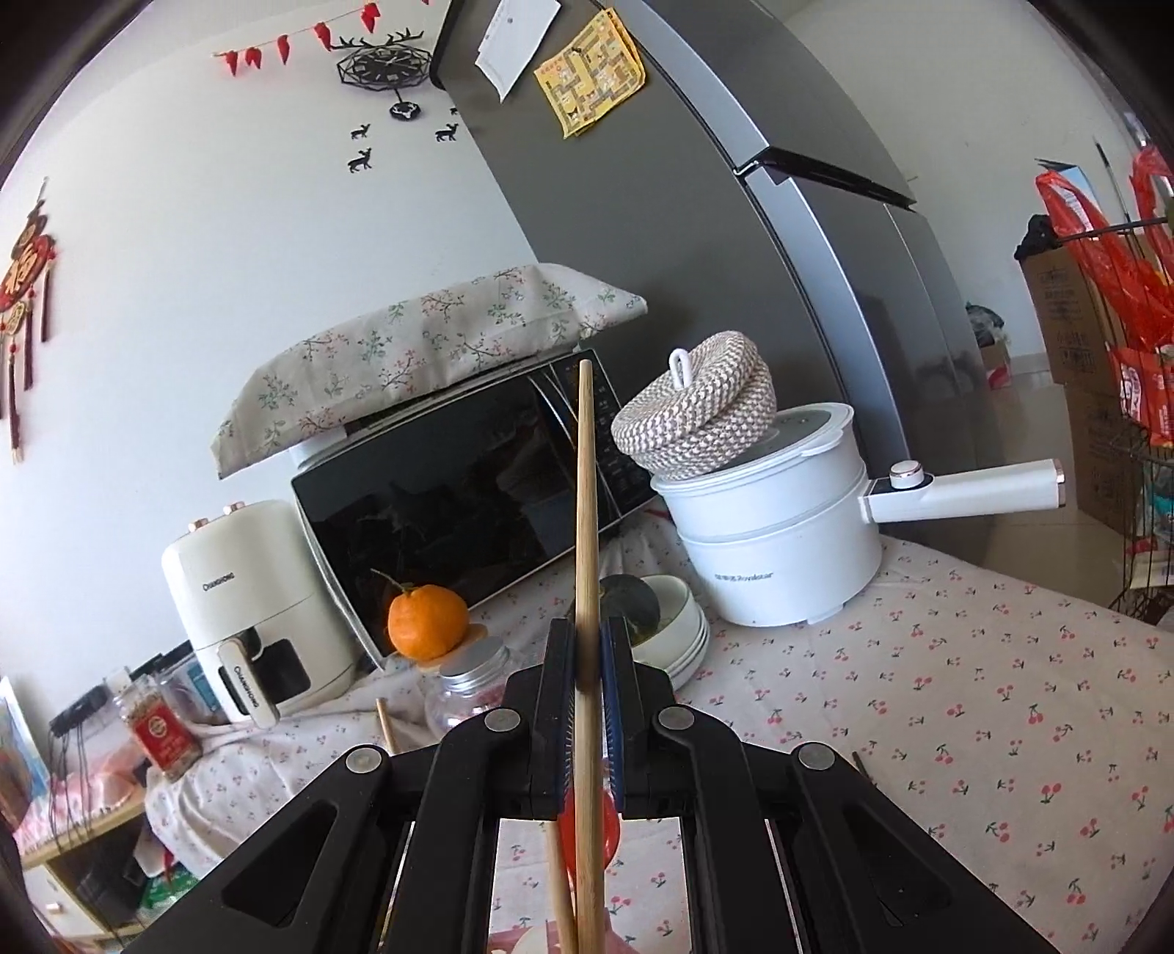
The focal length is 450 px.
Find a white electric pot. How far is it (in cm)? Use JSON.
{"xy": [780, 534], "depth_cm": 37.8}
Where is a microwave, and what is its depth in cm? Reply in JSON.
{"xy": [454, 492], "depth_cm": 53.4}
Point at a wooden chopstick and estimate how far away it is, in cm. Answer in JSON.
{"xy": [588, 538], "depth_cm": 14.2}
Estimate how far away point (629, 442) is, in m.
0.403
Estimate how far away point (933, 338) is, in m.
0.590
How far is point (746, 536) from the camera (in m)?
0.392
